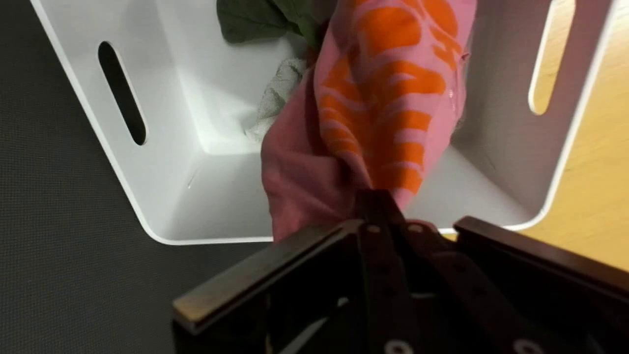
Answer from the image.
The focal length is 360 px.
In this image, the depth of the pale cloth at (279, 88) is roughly 406 mm.
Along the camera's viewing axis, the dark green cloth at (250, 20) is 368 mm out.
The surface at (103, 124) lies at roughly 307 mm from the camera.
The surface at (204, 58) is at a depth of 420 mm.
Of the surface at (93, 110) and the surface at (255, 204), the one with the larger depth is the surface at (255, 204).
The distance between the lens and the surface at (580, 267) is 96 mm.
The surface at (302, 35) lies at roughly 366 mm from the camera.
